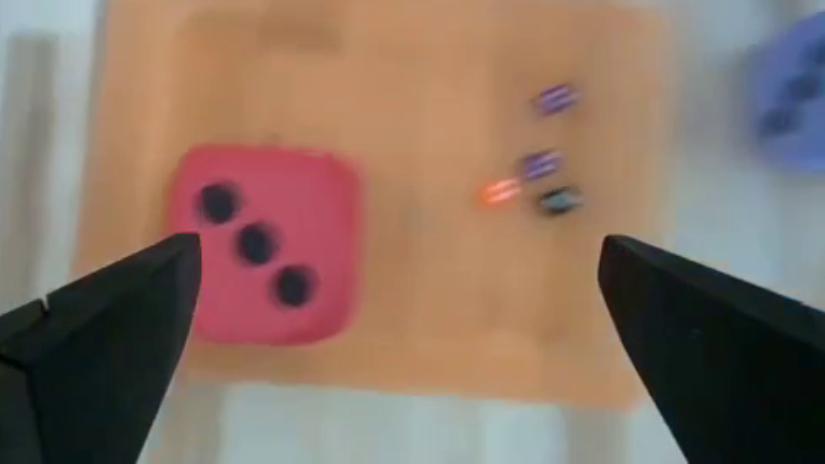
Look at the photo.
Q: Which way along the left-right axis of the frame is the purple die @ (559, 97) from the hand?
A: Right
Q: Down or up in the picture: which way must the purple die @ (559, 97) go to end up at the red die @ (270, 200)?
A: Down
Q: Using the purple die @ (559, 97) as the anchor, say whether the red die @ (270, 200) is right or left of it in the image.
A: Left
